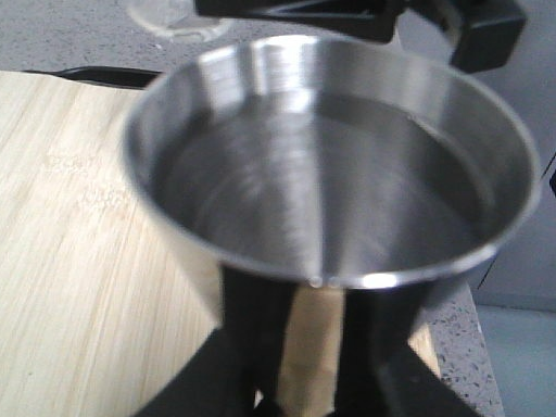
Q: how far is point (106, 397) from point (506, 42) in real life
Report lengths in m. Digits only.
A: 0.167
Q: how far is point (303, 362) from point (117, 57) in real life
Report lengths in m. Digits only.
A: 0.315
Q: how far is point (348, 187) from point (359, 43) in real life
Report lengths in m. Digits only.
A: 0.031
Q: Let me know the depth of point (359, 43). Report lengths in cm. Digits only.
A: 10.6
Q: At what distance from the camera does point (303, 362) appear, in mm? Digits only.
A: 77
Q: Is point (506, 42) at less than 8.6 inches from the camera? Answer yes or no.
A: yes
